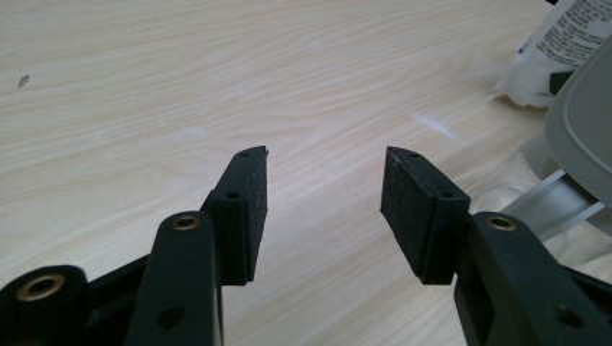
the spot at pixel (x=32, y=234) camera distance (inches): 7.2
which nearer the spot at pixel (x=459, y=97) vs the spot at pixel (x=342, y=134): spot at pixel (x=342, y=134)
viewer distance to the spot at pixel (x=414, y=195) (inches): 3.5
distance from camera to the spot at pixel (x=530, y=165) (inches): 6.8
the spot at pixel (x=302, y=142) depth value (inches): 10.0
